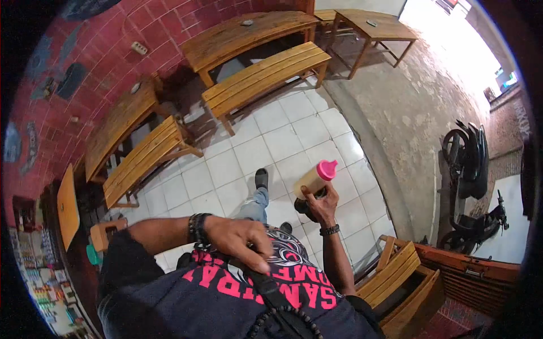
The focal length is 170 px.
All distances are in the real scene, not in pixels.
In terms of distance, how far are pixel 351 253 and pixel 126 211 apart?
2.492 meters

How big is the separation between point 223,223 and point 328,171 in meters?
0.296

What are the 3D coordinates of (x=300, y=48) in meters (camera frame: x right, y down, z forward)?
(0.256, -1.087, 1.163)

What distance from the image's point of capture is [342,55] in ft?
5.000

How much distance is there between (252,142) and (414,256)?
67.01 inches

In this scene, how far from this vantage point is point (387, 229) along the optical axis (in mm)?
1309

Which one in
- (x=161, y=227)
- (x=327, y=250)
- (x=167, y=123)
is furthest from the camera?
(x=167, y=123)

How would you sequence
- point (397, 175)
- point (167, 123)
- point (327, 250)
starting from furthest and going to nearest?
point (397, 175)
point (167, 123)
point (327, 250)

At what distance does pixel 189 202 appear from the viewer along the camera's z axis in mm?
1581

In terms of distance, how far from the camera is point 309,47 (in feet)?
3.797

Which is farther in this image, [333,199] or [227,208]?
[227,208]

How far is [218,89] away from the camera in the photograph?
1147 mm

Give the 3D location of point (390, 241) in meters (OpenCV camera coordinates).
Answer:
(0.949, 0.512, 1.054)

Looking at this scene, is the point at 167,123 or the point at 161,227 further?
the point at 167,123

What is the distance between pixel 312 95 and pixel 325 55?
19.08 inches

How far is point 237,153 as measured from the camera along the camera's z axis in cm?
156.0

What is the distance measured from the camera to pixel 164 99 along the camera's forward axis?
1440 mm

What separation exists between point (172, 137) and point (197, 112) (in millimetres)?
676

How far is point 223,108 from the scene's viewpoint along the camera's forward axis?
1.213m

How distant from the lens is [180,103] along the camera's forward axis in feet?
5.214

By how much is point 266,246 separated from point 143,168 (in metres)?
1.493

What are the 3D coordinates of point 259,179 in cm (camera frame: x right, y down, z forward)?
(-8.3, 2.4, 145.9)
